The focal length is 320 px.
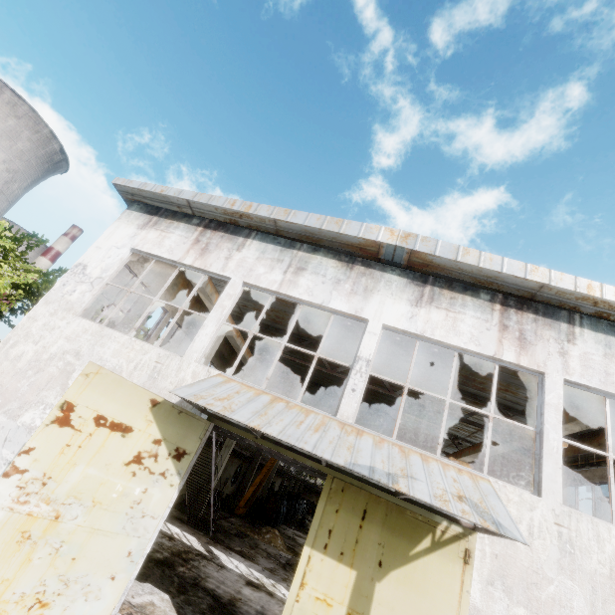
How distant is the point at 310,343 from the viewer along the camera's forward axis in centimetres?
1656

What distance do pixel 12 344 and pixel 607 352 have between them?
49.0 feet

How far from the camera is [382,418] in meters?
23.2

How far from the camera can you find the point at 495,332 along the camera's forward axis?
784 cm

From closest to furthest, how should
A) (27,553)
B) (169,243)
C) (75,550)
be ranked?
(27,553), (75,550), (169,243)

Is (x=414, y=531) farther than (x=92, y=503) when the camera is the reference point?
Yes

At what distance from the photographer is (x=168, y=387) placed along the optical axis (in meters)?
7.64

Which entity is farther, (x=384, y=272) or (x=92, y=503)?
(x=384, y=272)

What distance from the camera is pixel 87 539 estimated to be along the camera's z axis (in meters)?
5.35

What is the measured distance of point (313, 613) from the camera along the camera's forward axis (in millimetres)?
5398

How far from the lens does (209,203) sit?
10028 mm

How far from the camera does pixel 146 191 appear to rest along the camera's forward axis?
419 inches

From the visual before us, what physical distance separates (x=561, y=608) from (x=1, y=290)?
20733mm

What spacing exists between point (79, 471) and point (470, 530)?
698cm

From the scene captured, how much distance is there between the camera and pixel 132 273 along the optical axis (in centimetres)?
1192

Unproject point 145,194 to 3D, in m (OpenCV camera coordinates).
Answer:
(-5.50, -3.85, 10.80)

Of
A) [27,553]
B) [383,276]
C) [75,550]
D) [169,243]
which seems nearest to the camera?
[27,553]

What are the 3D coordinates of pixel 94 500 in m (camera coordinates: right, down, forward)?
(-3.68, 3.32, 5.46)

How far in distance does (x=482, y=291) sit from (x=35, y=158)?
88532mm

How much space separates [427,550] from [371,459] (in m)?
2.02

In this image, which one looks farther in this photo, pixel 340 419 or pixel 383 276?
pixel 383 276

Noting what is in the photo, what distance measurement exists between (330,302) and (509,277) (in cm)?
451

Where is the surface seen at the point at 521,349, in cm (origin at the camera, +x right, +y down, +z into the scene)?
(508, 100, 757)
